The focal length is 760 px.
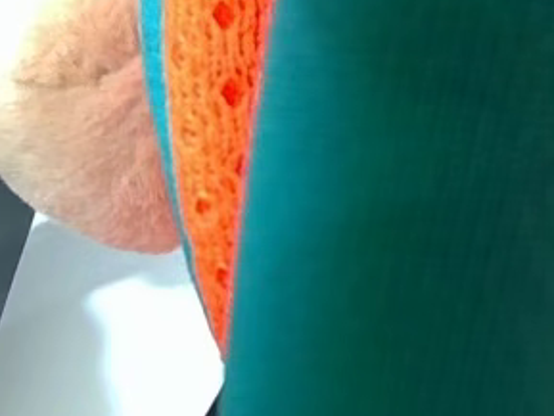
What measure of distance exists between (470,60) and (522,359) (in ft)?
0.066

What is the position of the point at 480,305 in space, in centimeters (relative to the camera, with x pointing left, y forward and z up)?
(-1.3, 4.9, -0.6)

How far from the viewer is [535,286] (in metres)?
0.050

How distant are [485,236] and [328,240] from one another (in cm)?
1.0

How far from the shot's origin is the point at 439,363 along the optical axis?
0.161 feet

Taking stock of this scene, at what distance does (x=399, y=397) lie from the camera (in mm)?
49

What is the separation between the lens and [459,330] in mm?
49

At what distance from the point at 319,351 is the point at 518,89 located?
0.021 metres

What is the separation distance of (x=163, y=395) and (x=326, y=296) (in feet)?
1.113

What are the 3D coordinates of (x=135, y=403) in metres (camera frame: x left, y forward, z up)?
(0.070, 0.371, -0.098)

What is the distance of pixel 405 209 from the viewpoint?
0.048 metres

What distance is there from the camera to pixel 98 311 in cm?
43.9

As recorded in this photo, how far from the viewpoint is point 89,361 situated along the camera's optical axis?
402 mm

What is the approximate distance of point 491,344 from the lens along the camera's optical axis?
0.162 ft

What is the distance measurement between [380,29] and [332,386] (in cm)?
2.3

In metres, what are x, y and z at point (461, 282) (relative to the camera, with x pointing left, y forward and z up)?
(-0.012, 0.049, -0.005)

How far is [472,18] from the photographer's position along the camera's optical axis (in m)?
0.046
